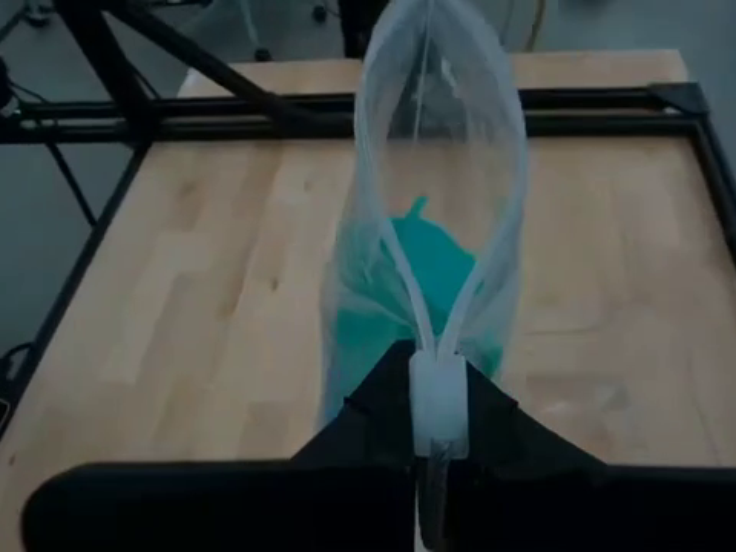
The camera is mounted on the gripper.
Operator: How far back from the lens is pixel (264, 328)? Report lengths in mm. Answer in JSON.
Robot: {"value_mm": 522}
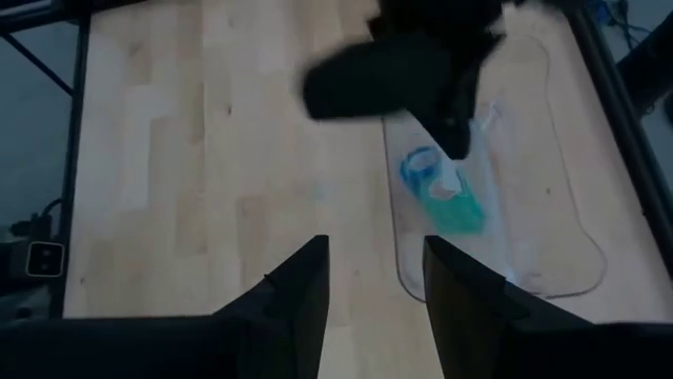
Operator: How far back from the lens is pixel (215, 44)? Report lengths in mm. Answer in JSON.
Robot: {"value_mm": 527}
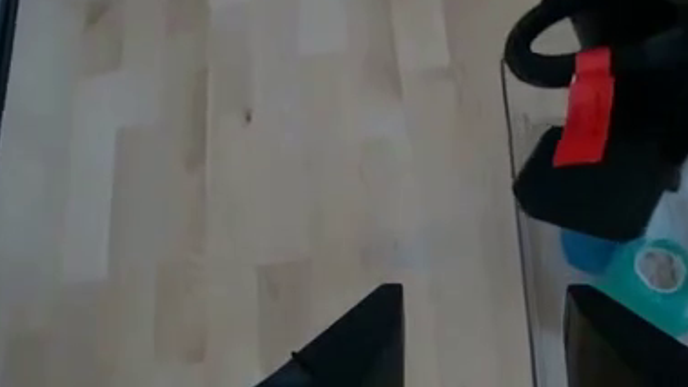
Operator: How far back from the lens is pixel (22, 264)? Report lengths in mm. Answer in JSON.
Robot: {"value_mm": 527}
